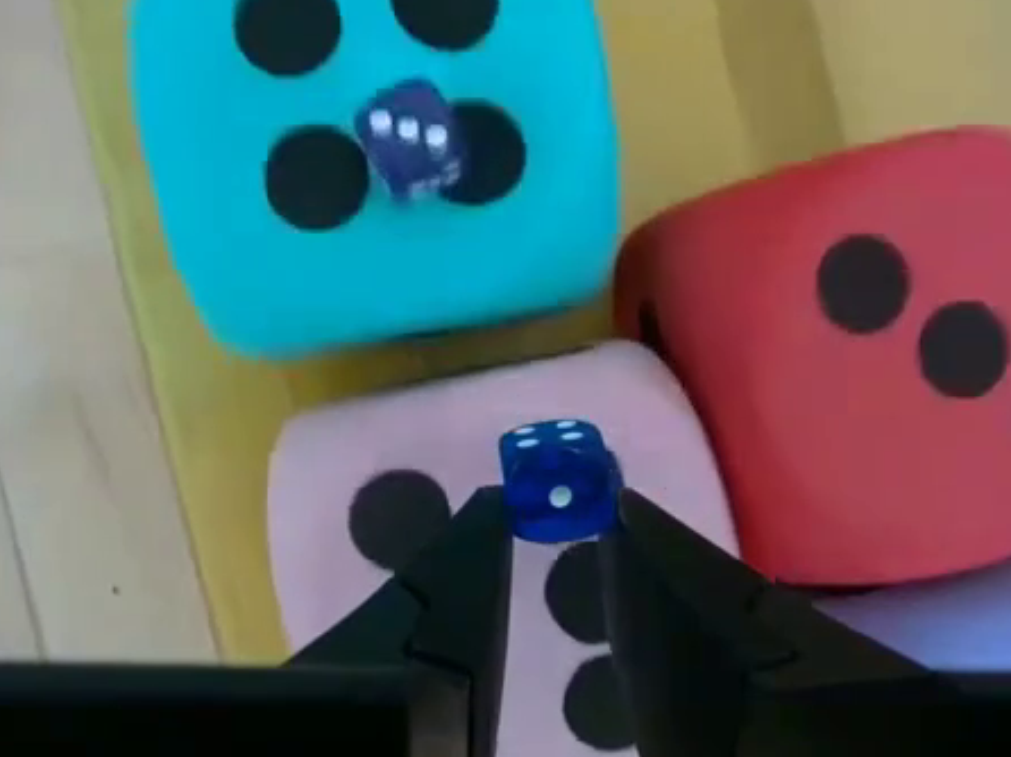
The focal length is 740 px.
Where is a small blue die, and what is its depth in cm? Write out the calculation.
Pixel: (554, 479)
Edge pixels: (554, 419), (569, 540)
Size in the image = sqrt((569 - 554)^2 + (540 - 419)^2) = 122 px
Actual size: about 1.7 cm
Distance from the camera = focal length * actual size / size in the image = 740 * 1.7 / 122 = 10.3 cm
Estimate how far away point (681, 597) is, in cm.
7.2
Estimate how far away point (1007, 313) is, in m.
0.13
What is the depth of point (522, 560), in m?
0.12
